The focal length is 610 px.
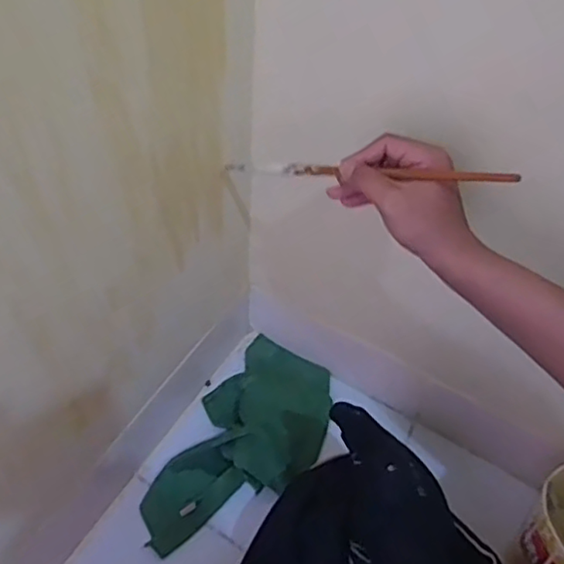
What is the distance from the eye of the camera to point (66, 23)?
0.373 m

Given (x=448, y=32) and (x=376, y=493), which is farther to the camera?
(x=376, y=493)

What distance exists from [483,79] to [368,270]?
281mm

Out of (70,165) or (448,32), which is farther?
(448,32)

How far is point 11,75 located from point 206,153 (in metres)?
0.270

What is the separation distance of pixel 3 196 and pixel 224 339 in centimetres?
51.3

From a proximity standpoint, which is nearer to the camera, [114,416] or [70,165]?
[70,165]

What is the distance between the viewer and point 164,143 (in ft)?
1.749

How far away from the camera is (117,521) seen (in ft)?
2.386

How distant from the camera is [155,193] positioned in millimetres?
556

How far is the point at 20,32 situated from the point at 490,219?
43.0cm

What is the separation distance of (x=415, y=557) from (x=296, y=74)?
44.6cm

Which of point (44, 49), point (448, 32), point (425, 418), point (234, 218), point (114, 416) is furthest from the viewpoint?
point (425, 418)

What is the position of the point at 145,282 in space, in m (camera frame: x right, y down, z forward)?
(-0.139, -0.003, 0.624)

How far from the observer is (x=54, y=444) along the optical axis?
1.893 ft

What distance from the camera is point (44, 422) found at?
0.555 metres

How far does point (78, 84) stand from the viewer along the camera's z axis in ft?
1.344

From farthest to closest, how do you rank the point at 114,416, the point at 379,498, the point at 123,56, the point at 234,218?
the point at 234,218 > the point at 114,416 > the point at 379,498 > the point at 123,56

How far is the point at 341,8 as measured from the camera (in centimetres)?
52.7

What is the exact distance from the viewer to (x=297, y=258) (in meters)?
0.773

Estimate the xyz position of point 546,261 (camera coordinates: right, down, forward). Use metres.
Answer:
(0.243, -0.022, 0.570)

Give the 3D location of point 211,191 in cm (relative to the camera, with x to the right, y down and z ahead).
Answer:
(-7.7, -10.1, 65.6)

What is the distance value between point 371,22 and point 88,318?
36.7 centimetres
